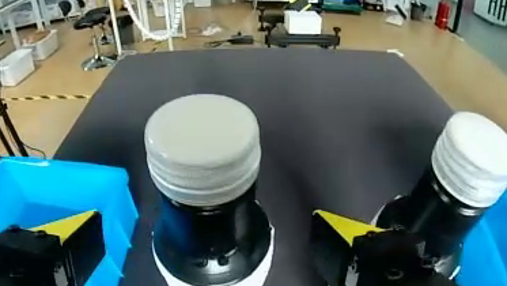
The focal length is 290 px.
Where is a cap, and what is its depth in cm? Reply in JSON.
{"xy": [200, 136], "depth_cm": 9.0}
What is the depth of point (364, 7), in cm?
352.3
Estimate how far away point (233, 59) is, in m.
0.588
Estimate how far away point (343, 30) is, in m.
2.828
